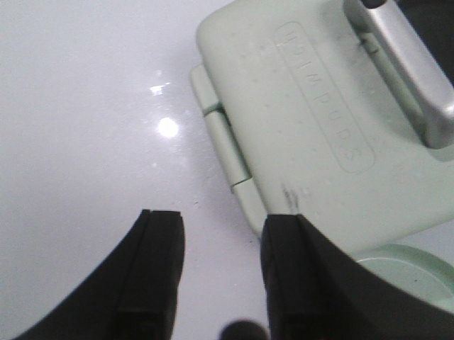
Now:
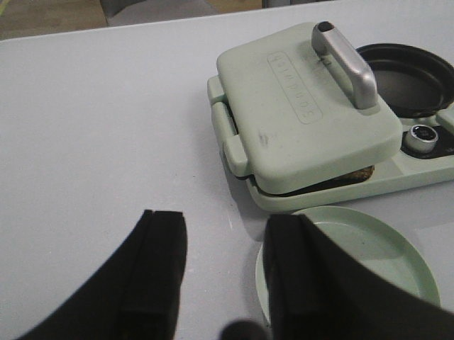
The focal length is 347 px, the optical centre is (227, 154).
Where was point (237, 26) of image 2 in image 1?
out of view
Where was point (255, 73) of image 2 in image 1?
[261, 69]
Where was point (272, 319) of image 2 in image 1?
on the gripper
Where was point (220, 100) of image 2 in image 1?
[214, 109]
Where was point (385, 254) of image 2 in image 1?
[440, 292]
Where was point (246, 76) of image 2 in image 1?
[248, 74]
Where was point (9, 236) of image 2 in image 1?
out of view
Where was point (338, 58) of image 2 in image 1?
[400, 67]
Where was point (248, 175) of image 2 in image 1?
hidden
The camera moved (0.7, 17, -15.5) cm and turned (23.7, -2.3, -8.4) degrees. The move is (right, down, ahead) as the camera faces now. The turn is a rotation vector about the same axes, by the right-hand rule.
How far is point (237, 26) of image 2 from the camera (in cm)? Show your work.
In image 1: out of view, so can't triangulate
Depth ≈ 78.5 cm
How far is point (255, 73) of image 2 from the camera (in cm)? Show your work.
In image 1: (261, 69)
Lens distortion: small
Corrected for the turn = (261, 69) rotated by (-23.7, 2.3, 8.4) degrees = (276, 221)
Parallax in y = 221 − 73 = 148 px
Pixels from centre = 221 − 154 = 67 px
Depth = (focal length × move down − pixels from centre × move ahead) / parallax = (347 × 17 − 67 × (-15.5)) / 148 = (5899 − (-1038.5)) / 148 = 6937.5 / 148 = 46.9 cm
